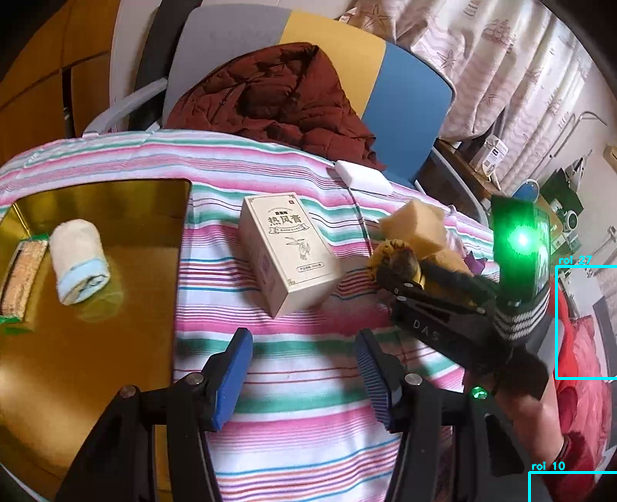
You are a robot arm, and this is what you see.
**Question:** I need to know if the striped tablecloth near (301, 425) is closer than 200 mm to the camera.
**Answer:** yep

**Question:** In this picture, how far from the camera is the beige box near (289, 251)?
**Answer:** Estimated at 175 mm.

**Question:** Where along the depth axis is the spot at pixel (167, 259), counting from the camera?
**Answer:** Maybe 199 mm.

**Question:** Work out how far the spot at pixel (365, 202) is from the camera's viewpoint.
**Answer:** The camera is 339 mm from the spot at pixel (365, 202).

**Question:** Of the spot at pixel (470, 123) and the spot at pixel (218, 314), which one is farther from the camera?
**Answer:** The spot at pixel (470, 123), it's more distant.

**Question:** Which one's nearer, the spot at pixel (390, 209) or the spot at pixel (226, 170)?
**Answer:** The spot at pixel (226, 170).

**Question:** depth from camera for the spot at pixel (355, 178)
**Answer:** About 340 mm from the camera.

